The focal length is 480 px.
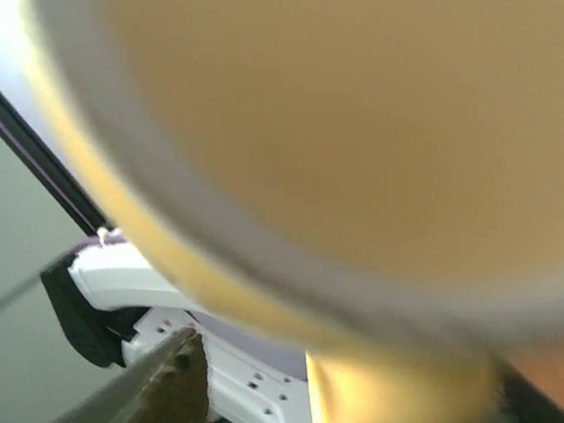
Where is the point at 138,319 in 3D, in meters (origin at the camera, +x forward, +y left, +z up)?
(0.480, 0.138, -0.105)

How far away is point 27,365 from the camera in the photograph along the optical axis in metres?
1.015

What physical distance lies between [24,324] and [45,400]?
0.179 meters

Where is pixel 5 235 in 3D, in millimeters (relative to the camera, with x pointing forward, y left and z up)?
(898, 498, -41)

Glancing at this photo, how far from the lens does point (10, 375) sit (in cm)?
102.5

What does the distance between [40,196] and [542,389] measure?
0.817m

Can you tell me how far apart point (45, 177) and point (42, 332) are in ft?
1.243

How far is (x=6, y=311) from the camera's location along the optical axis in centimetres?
97.2

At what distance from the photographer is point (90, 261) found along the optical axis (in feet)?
1.414

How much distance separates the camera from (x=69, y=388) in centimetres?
102.5

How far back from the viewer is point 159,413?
69mm

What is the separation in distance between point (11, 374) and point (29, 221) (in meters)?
0.359

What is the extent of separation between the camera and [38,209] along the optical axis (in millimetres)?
868

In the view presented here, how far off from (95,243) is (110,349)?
4.24 inches

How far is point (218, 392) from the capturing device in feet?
1.493

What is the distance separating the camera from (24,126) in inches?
30.35

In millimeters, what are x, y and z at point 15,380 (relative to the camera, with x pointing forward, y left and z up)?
(1028, 543, -344)

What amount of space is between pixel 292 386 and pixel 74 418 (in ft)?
1.345
